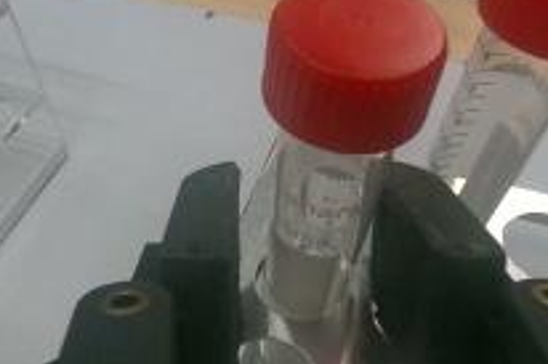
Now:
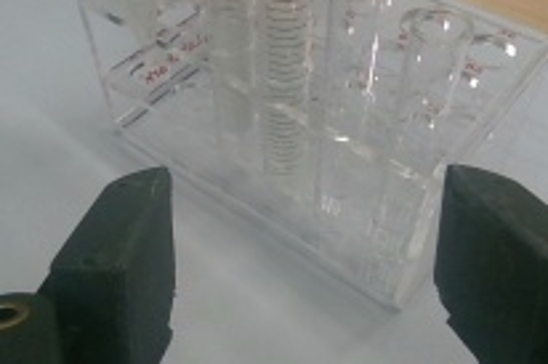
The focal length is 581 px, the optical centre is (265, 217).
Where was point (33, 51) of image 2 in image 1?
out of view
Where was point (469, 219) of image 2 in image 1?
on the gripper
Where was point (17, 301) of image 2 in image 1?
on the gripper
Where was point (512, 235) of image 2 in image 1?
on the gripper
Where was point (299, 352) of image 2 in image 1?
out of view
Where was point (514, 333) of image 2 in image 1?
on the gripper
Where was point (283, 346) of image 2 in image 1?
out of view
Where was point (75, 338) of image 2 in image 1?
on the gripper
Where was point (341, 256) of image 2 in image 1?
out of view
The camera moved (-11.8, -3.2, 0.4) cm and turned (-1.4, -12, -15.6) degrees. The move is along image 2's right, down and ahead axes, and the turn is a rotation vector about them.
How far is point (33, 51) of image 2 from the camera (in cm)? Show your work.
In image 1: out of view, so can't triangulate
Depth by eye ≈ 30.8 cm
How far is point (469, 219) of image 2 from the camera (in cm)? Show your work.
In image 1: it moves with the camera, so can't triangulate
Depth by eye ≈ 9.4 cm
